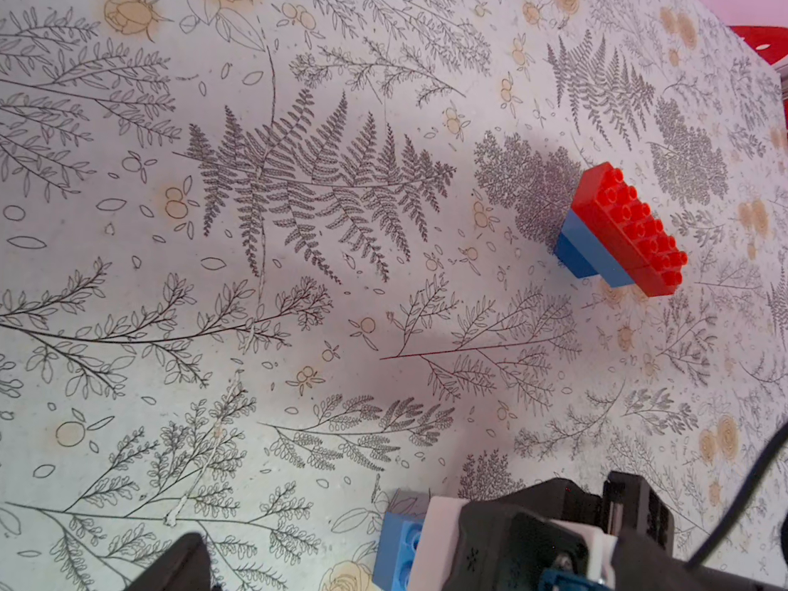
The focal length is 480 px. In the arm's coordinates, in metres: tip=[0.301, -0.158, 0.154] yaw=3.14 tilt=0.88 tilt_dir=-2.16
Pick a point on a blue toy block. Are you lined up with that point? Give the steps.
Blue toy block: pixel (402, 527)
Spot straight below the gripper: (240, 466)
Gap right in the picture ≈ 0.075 m
Gap up in the picture ≈ -0.031 m
Picture right, in the arm's axes = (cos(yaw), sin(yaw)) = (cos(3.14), sin(3.14)) = (-1.000, 0.002)
Picture up, in the arm's axes = (-sin(yaw), cos(yaw)) = (-0.002, -1.000)
Move = gap right × picture right + gap up × picture up = 0.075 × (-1.000, 0.002) + (-0.031) × (-0.002, -1.000) = (-0.075, 0.031) m
Goal = tip + move = (0.301, -0.158) + (-0.075, 0.031) = (0.226, -0.127) m
Length of the move = √((-0.075)² + 0.031²) = 0.081 m
Lined up (within 0.02 m)? 0.081 ≥ 0.02, so no
